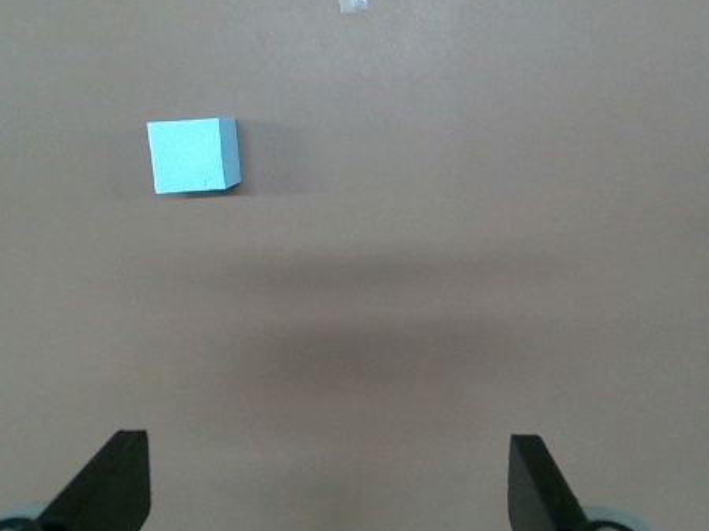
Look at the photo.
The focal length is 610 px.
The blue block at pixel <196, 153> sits 39 cm from the gripper's fingertips.
